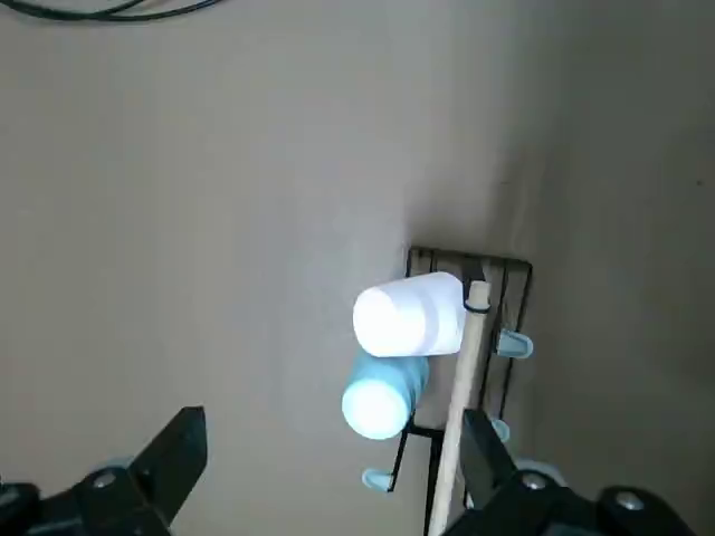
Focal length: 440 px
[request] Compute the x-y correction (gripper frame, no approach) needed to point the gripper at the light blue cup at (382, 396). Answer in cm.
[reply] right: 2.4 / down: 7.4
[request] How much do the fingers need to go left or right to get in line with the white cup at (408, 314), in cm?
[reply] right: 4.4
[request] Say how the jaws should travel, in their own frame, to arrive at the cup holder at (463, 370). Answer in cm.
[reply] right: 8.3 / down: 4.2 / forward: 16.6
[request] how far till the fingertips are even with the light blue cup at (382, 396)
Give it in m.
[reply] 0.190
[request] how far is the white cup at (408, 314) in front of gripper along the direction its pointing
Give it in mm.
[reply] 194
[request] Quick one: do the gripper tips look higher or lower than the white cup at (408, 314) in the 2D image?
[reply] Lower.
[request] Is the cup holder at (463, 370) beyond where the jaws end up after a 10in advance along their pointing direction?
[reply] No.
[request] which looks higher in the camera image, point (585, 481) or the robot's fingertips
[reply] The robot's fingertips.
